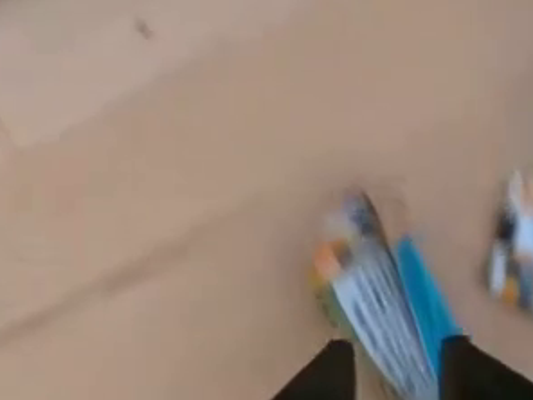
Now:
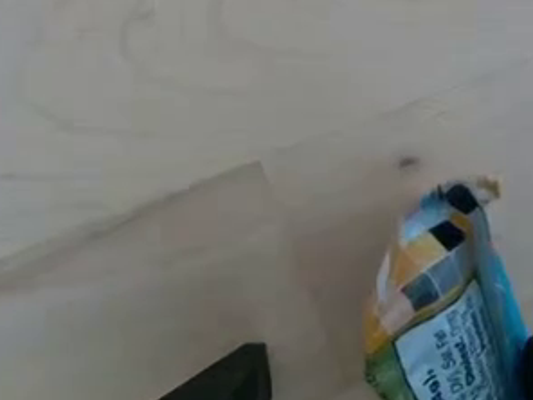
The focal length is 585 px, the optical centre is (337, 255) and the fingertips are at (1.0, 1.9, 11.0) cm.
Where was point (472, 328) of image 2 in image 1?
[382, 277]
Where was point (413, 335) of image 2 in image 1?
[343, 282]
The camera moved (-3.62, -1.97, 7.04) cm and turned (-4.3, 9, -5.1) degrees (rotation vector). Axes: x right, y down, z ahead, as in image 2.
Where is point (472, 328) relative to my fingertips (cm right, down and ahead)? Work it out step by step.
In image 1: (382, 277)
Lens distortion: small
Without the rotation = (382, 277) rotated by (4.3, -9, 5.1) degrees = (290, 233)
Disparity in x = 290 - 472 = -182 px
Pixels from centre = 290 - 337 = -47 px
Depth = (focal length * move right - pixels from centre * move ahead) / disparity = (585 * (-3.62) - (-47) * 7.04) / (-182) = (-2117.7 - (-330.88)) / (-182) = -1786.82 / (-182) = 9.8 cm
Right of the camera = (x - centre x) * depth / focal length = (472 - 337) * 9.8 / 585 = 2.3 cm
Down from the camera = (y - centre y) * depth / focal length = (328 - 255) * 9.8 / 585 = 1.2 cm
Offset = (right, down, depth) - fingertips = (2.3, 1.2, 9.8) - (1.0, 1.9, 11.0) = (1.3, -0.7, -1.2) cm
Would closing now pinch that exact spot? yes
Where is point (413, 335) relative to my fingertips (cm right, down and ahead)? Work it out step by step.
In image 1: (343, 282)
Lens distortion: small
Without the rotation = (343, 282) rotated by (4.3, -9, 5.1) degrees = (250, 234)
Disparity in x = 250 - 413 = -163 px
Pixels from centre = 250 - 337 = -87 px
Depth = (focal length * move right - pixels from centre * move ahead) / disparity = (585 * (-3.62) - (-87) * 7.04) / (-163) = (-2117.7 - (-612.48)) / (-163) = -1505.22 / (-163) = 9.2 cm
Right of the camera = (x - centre x) * depth / focal length = (413 - 337) * 9.2 / 585 = 1.2 cm
Down from the camera = (y - centre y) * depth / focal length = (335 - 255) * 9.2 / 585 = 1.3 cm
Offset = (right, down, depth) - fingertips = (1.2, 1.3, 9.2) - (1.0, 1.9, 11.0) = (0.2, -0.6, -1.8) cm
Would closing now pinch that exact spot? maybe
